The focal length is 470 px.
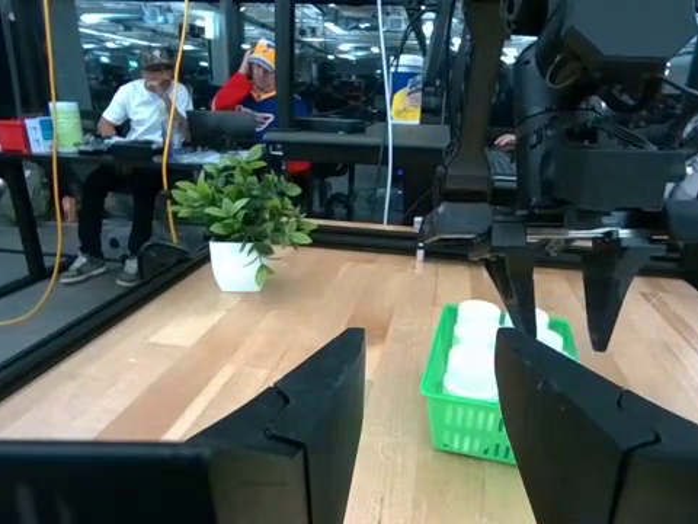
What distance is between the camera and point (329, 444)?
0.230 ft

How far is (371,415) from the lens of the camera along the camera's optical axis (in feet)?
1.251

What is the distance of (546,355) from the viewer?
0.085 m

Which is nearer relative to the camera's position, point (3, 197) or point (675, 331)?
point (675, 331)

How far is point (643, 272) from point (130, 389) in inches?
28.21

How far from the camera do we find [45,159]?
7.896ft

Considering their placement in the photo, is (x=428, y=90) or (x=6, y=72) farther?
(x=6, y=72)

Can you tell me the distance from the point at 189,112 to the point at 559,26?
2497mm

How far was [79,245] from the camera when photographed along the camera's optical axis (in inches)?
129.57

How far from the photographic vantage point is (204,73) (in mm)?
3291

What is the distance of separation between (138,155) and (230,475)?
253.2 cm

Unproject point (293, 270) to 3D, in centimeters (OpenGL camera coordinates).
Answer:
(-8.1, -1.2, -69.7)

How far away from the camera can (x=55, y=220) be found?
3.544m

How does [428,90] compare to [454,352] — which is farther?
[428,90]

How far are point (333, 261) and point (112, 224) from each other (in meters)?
3.165

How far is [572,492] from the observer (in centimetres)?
6.8

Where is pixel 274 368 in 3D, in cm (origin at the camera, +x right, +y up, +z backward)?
(-7.0, -10.1, -44.7)

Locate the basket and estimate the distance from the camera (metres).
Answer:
(489, 422), 0.314 metres
